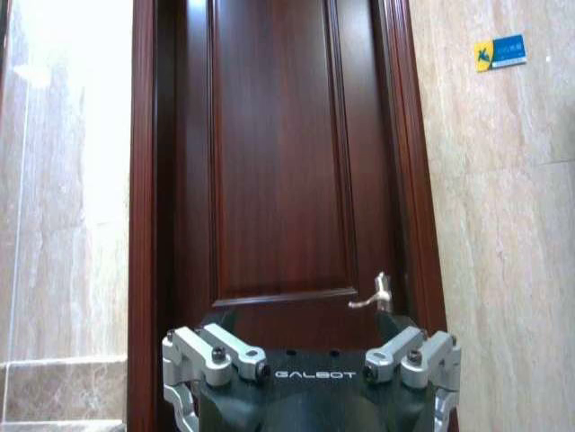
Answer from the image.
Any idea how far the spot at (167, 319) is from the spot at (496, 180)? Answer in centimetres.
It's about 93.7 cm.
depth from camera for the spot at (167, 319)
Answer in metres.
I'd estimate 0.851 m.
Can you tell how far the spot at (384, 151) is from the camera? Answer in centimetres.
87.4 cm.
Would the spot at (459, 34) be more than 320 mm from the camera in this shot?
yes
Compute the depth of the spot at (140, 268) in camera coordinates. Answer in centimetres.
About 81.1 cm.
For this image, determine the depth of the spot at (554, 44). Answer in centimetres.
76.2 cm.
